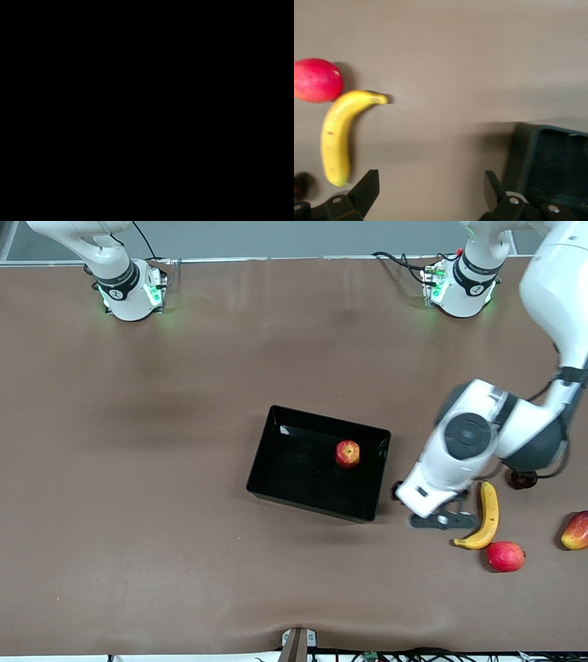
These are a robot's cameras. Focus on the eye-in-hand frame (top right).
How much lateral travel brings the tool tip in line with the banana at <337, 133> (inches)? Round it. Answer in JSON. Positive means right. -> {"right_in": -7}
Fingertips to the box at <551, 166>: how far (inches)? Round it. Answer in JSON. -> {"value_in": 9}
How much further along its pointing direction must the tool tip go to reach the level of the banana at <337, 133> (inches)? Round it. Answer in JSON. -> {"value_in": 6}
